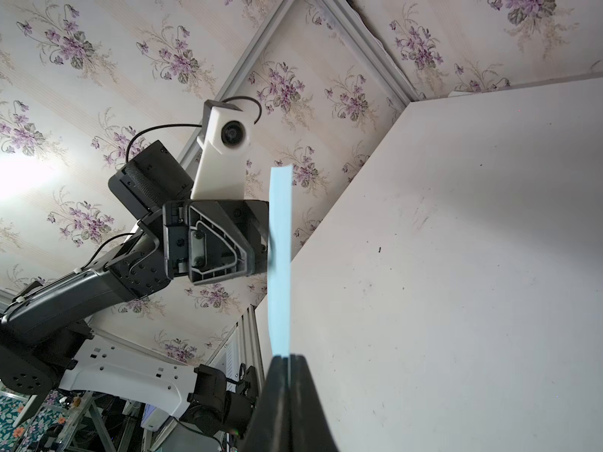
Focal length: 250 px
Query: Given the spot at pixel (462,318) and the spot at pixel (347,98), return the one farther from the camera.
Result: spot at pixel (347,98)
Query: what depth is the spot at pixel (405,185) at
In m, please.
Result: 0.542
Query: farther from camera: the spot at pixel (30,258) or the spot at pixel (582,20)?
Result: spot at pixel (30,258)
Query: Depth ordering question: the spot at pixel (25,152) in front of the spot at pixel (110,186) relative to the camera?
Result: Nope
